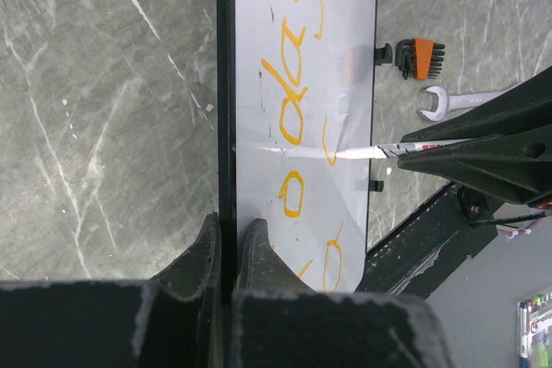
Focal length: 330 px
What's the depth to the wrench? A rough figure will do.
44 centimetres
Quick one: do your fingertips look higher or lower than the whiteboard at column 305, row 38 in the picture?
lower
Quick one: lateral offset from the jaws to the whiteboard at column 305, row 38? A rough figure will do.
right by 3 centimetres
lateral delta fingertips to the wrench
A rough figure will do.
right by 26 centimetres
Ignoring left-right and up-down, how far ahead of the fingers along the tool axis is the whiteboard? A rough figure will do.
10 centimetres
